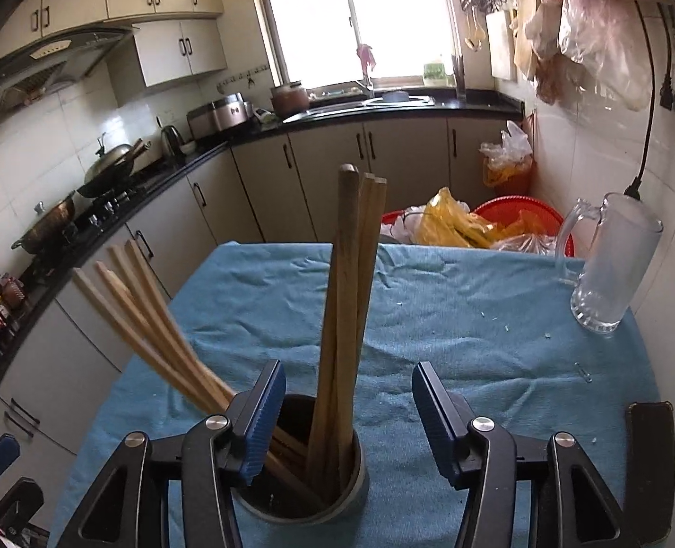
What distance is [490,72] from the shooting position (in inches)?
44.99

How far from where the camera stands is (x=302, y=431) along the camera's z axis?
0.544ft

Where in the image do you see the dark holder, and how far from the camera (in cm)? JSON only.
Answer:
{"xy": [306, 484], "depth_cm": 14.4}

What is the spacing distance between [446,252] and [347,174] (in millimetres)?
341

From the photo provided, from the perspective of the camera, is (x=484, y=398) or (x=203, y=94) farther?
(x=203, y=94)

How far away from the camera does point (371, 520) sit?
16.7cm

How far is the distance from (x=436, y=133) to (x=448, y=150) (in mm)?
96

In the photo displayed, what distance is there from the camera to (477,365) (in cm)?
25.7

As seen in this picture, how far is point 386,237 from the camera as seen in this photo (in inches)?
30.35

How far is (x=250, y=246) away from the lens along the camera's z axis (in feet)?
1.683

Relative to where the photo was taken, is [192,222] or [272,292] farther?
[192,222]

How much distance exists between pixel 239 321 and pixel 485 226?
25.13 inches

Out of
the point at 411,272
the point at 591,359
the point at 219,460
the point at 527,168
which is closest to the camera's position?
the point at 219,460

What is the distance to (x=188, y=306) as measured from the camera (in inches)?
16.33

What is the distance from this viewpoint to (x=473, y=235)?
2.200 ft

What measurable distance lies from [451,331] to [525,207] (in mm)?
590

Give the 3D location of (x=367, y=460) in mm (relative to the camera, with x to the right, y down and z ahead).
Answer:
(25, 159, 209)

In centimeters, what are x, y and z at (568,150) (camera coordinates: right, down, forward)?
(64.9, -36.6, 57.5)
